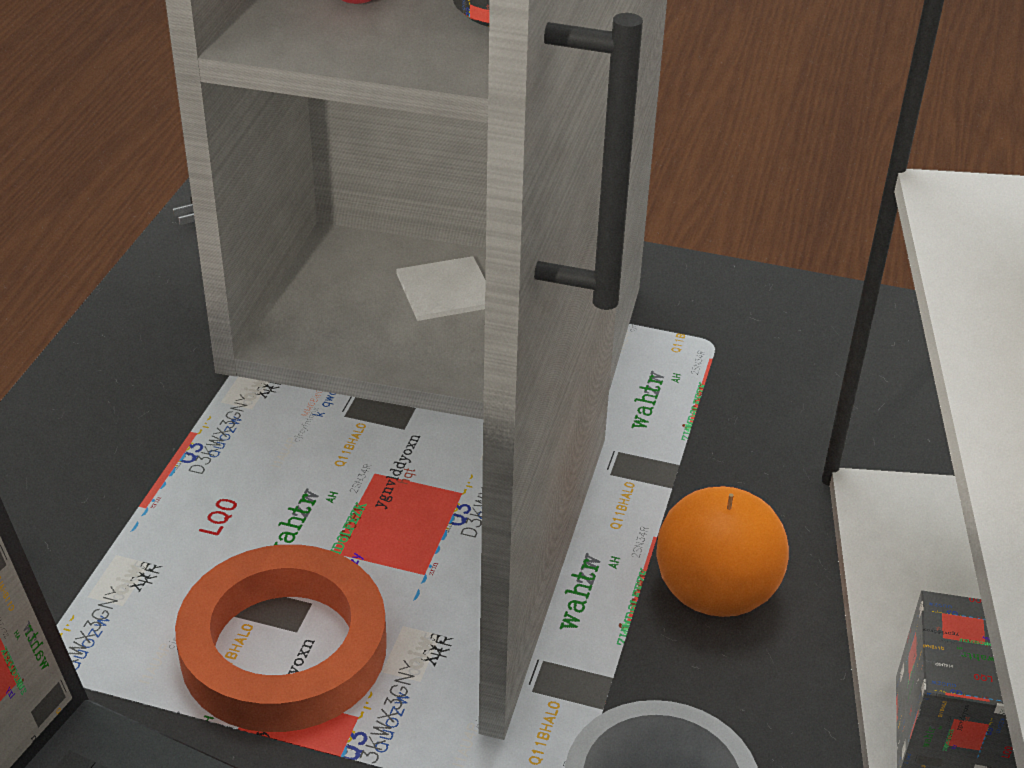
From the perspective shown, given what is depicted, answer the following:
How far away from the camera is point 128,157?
7.989 feet

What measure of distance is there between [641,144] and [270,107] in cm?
24.5

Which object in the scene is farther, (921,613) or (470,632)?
(470,632)

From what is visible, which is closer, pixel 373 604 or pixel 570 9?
pixel 570 9

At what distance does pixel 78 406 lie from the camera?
98.9 centimetres

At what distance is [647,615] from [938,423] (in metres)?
0.27

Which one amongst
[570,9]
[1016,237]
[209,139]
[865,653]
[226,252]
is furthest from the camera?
[226,252]

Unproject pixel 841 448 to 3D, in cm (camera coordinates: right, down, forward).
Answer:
(20.2, 3.9, 92.9)

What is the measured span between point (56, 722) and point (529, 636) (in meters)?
0.25

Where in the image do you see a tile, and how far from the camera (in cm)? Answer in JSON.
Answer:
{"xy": [443, 287], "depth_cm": 106.4}

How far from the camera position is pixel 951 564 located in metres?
0.88

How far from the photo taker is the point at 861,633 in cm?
84.2

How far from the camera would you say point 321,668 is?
798 mm

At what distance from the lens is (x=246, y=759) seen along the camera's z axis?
2.568ft

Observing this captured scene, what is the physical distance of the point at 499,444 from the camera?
659mm

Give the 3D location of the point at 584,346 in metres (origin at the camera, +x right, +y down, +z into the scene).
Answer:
(0.038, -0.020, 0.806)

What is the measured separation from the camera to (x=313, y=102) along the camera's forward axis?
1064 millimetres

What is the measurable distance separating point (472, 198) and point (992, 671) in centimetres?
51.4
